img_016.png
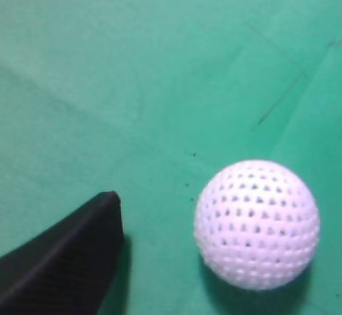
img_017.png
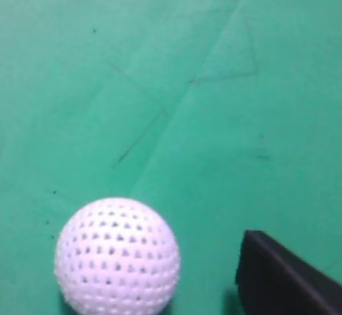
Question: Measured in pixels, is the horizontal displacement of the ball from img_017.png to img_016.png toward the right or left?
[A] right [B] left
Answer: [A] right

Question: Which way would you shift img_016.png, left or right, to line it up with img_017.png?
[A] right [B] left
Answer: [B] left

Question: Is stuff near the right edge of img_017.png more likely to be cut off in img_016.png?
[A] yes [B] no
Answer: [A] yes

